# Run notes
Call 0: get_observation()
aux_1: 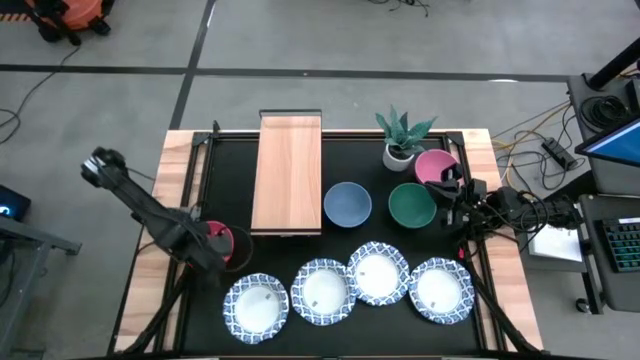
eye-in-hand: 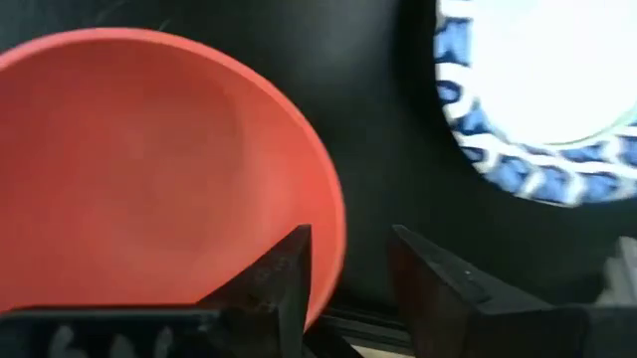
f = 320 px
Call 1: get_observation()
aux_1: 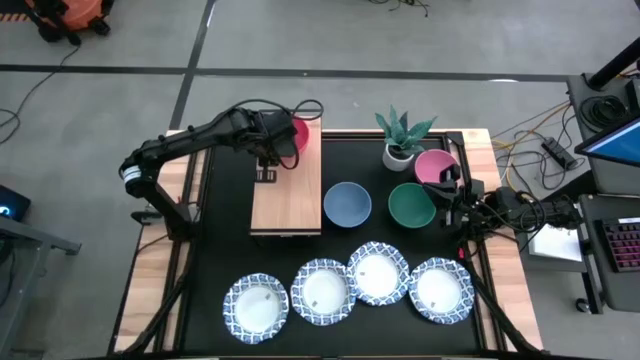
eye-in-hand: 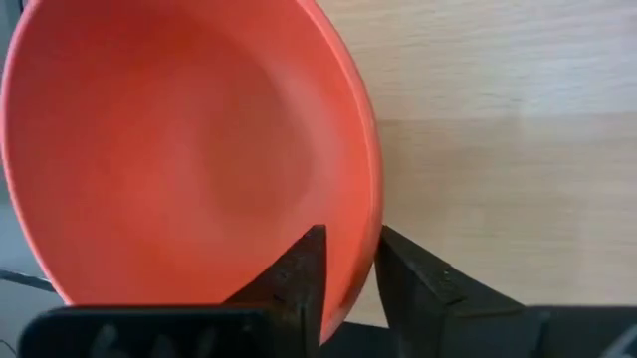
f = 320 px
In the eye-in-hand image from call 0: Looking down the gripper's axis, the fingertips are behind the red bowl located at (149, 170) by 0.077 m.
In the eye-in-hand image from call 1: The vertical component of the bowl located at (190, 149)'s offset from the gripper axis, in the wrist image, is 0.016 m up.
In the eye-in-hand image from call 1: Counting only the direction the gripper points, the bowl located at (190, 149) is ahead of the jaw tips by 0.059 m.
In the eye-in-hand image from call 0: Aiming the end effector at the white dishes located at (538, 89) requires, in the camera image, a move up.
